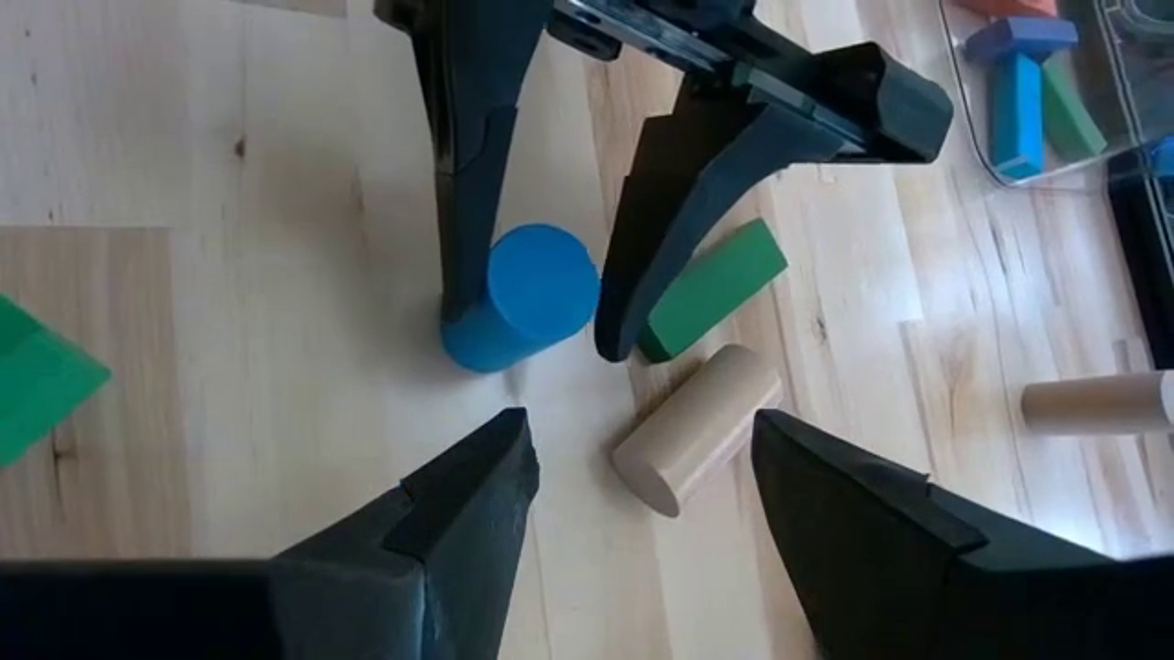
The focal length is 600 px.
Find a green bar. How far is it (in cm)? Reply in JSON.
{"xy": [736, 268], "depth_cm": 23.4}
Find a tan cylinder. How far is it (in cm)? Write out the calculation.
Pixel: (686, 440)
Edges: (635, 493), (764, 363)
Span in the image = sqrt((764 - 635)**2 + (493 - 363)**2) = 183 px
Physical span ~ 6.4 cm
Depth = focal length * physical span / span in the image = 600 * 6.4 / 183 = 21.0 cm
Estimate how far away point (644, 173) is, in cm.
17.4
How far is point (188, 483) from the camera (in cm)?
15.5
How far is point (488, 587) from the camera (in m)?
0.080
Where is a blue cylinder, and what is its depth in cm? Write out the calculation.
Pixel: (536, 308)
Edges: (487, 281), (571, 336)
Span in the image = sqrt((571 - 487)**2 + (336 - 281)**2) = 100 px
Physical span ~ 2.5 cm
Depth = focal length * physical span / span in the image = 600 * 2.5 / 100 = 15.0 cm
